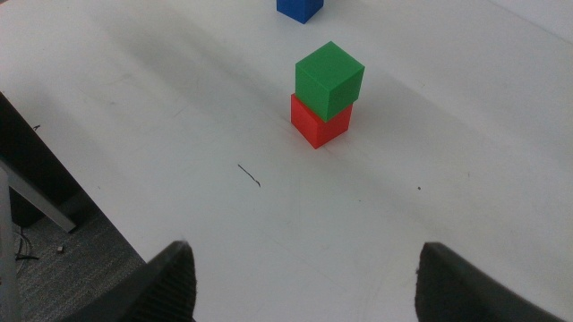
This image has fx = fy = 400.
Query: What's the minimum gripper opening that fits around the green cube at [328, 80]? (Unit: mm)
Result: 70 millimeters
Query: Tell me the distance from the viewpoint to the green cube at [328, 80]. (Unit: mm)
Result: 396 millimeters
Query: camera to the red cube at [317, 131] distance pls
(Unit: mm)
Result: 448 millimeters
